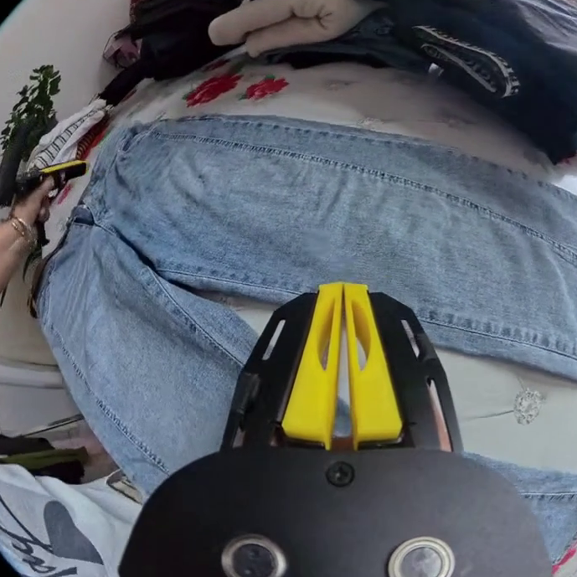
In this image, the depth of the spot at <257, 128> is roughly 26.1cm.
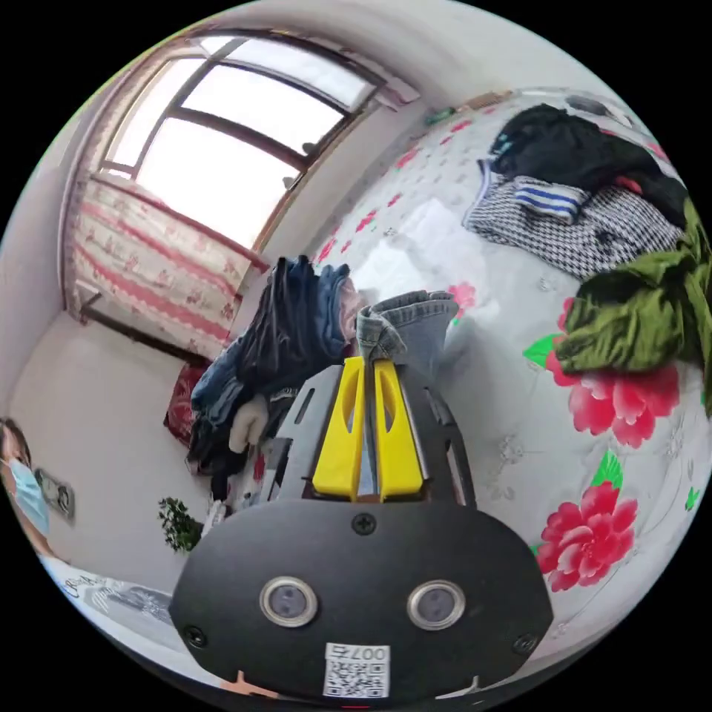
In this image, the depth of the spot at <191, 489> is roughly 109.9cm.
